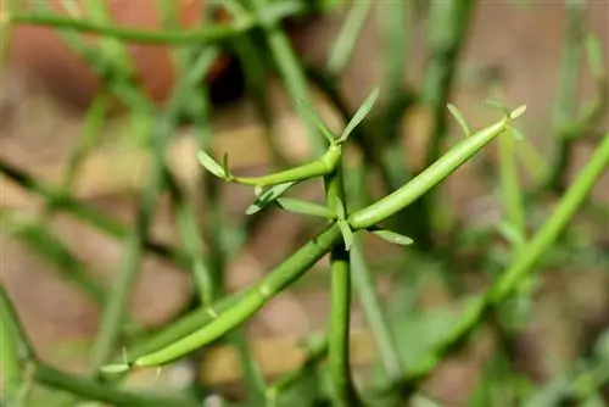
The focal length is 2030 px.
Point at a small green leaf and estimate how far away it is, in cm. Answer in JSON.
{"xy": [305, 207], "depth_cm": 48.4}
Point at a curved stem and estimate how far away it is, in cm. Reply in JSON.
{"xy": [250, 299], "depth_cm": 50.5}
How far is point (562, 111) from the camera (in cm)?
70.4
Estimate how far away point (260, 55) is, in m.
0.70
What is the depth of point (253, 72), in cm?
70.3
